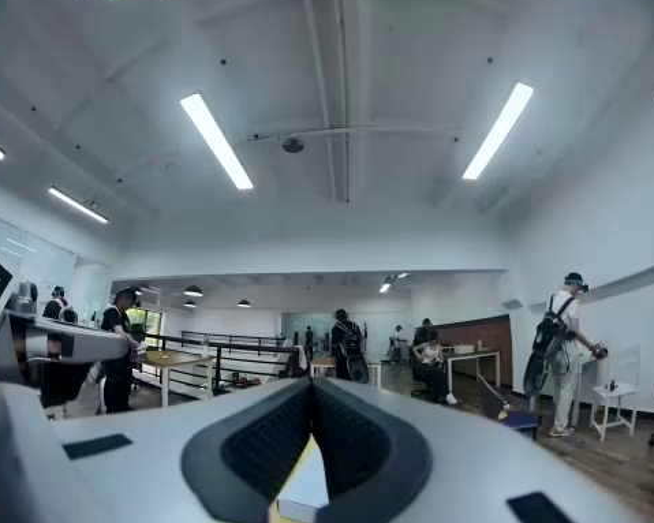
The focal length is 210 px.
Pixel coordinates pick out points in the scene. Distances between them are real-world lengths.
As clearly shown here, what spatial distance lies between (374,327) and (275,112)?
18.259ft

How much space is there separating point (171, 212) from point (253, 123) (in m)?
3.083

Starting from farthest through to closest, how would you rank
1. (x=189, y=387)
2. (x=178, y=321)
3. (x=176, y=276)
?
(x=178, y=321) > (x=176, y=276) > (x=189, y=387)

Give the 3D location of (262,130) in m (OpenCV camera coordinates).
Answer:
(-0.826, -1.746, 2.413)

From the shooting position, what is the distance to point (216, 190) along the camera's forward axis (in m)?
3.439

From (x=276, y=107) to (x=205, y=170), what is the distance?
1651 mm

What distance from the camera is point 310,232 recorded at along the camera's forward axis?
11.285 ft

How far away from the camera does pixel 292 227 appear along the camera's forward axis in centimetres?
349.8

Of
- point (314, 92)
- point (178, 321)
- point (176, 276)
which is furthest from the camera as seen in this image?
point (178, 321)

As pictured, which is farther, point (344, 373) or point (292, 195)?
point (292, 195)

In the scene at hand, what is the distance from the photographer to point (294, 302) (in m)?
5.995

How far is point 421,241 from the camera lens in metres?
3.253

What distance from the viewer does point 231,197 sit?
3.650 meters

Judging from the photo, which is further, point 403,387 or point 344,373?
point 403,387

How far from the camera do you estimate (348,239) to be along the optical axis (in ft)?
10.979

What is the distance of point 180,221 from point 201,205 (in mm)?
594

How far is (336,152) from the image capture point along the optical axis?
2.663m

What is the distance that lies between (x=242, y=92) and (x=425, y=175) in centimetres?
279.8

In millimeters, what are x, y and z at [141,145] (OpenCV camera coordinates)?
(-2772, -1823, 2230)

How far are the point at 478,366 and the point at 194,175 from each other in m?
7.029

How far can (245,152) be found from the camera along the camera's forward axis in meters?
2.734

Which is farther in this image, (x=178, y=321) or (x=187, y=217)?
(x=178, y=321)

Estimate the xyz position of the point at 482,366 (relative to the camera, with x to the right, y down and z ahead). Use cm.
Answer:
(359.6, 233.6, 374.5)
